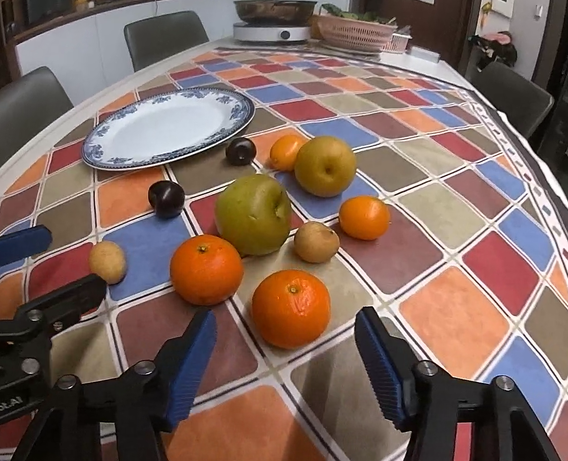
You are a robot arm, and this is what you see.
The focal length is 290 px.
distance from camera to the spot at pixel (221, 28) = 1587 mm
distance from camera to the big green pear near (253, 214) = 157 mm
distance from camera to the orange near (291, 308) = 128 mm
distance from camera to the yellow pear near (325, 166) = 200 mm
